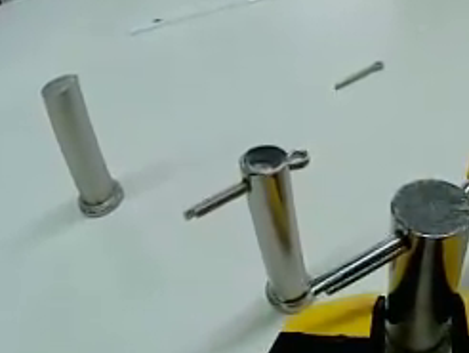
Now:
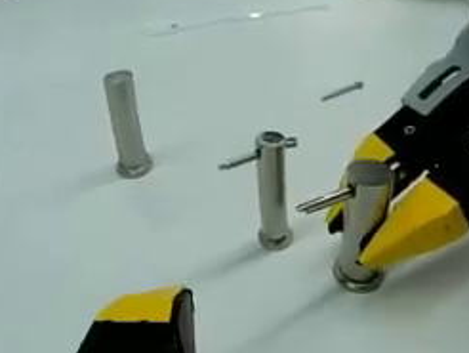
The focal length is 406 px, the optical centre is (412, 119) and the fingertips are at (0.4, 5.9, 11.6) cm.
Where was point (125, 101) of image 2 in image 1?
[73, 114]
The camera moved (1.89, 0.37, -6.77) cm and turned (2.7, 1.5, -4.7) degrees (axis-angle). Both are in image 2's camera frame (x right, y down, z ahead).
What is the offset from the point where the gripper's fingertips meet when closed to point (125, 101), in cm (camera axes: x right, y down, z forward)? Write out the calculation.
Same point in image 1: (73, 114)
Lens distortion: too large to triangulate
Estimated depth ≈ 19.3 cm
Right of the camera ≈ -16.7 cm
Down from the camera ≈ -1.0 cm
Offset = (right, down, depth) − fingertips = (-16.7, -1.0, 19.3) − (0.4, 5.9, 11.6) = (-17.1, -6.9, 7.7) cm
Would closing now pinch that exact spot? no
